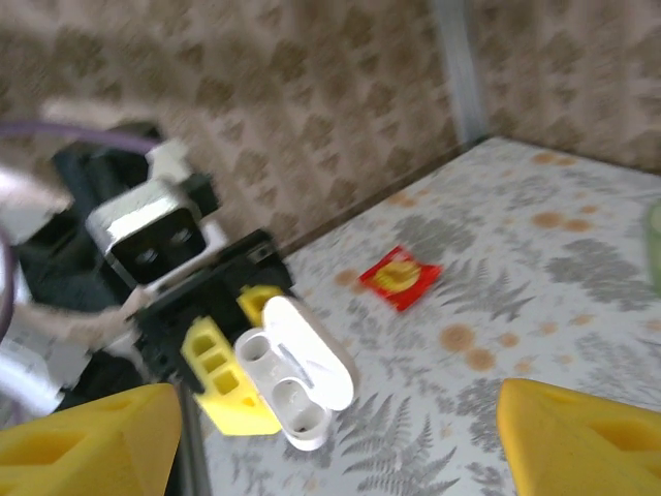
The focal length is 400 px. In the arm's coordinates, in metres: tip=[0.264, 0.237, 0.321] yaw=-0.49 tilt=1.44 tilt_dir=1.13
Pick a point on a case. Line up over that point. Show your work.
Case: at (300, 377)
Where the gripper would land: below the image
Gap right in the image: about -0.037 m
Gap up in the image: about 0.061 m
Image right, in the arm's axes = (cos(yaw), sin(yaw)) = (cos(-0.49), sin(-0.49)) = (0.882, -0.471)
Image up, in the arm's axes = (-sin(yaw), cos(yaw)) = (0.471, 0.882)
Move = gap right * image right + gap up * image up = -0.037 * (0.882, -0.471) + 0.061 * (0.471, 0.882) = (-0.004, 0.071) m
Target = tip + move = (0.264, 0.237) + (-0.004, 0.071) = (0.260, 0.308) m
Length of the move = sqrt((-0.004)^2 + 0.071^2) = 0.071 m
Lined up already (within 0.02 m)? 0.071 >= 0.02, so no
